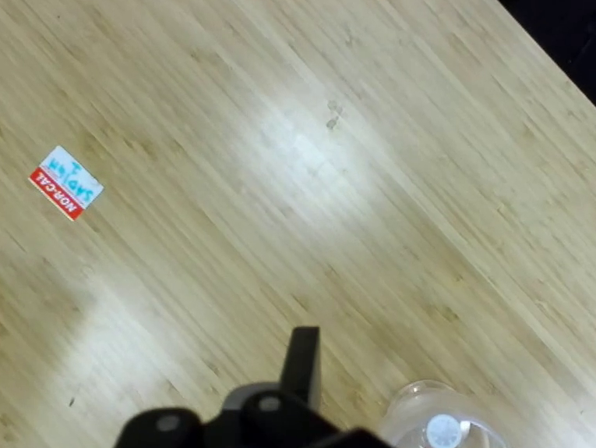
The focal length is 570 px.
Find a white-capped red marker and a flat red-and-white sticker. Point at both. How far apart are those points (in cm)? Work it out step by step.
White-capped red marker: pixel (444, 433), depth: about 29.5 cm
Flat red-and-white sticker: pixel (66, 183), depth: about 45.7 cm
Difference in the image plane: about 32.1 cm
Depth difference = 45.7 - 29.5 = 16.2 cm
Straight-line distance = sqrt(difference in the image plane^2 + depth difference^2) = sqrt(32.1^2 + 16.2^2) = 36.0 cm
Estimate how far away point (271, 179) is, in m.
0.452
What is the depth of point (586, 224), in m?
0.448
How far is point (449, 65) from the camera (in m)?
0.448
